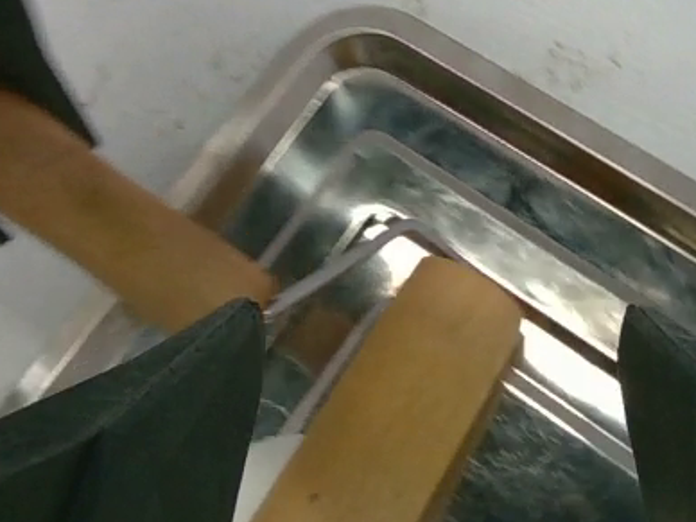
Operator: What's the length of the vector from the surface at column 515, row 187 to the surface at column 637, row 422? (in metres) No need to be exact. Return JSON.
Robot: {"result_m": 0.15}
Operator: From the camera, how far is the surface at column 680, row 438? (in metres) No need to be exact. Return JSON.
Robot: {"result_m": 0.11}
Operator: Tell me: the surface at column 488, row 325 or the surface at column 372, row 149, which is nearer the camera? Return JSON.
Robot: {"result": "surface at column 488, row 325"}
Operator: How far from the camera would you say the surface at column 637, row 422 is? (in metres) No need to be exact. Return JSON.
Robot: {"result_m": 0.13}
